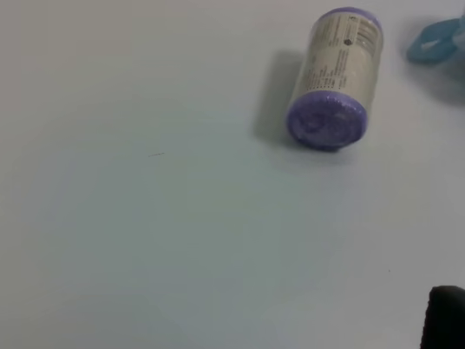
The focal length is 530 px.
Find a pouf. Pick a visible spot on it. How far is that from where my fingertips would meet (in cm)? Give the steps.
Where the fingertips would meet: at (206, 332), depth ≈ 12.0 cm
Pouf: at (439, 39), depth ≈ 48.8 cm
Forward = object depth - fingertip depth = 48.8 - 12.0 = 36.8 cm
Right of the fingertips ≈ 22.4 cm
Down from the fingertips ≈ -18.3 cm
Distance = √(forward² + right² + down²) = √(36.8² + 22.4² + (-18.3)²) = 46.8 cm
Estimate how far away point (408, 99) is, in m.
0.486
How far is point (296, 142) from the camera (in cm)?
46.2
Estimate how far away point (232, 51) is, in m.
0.527
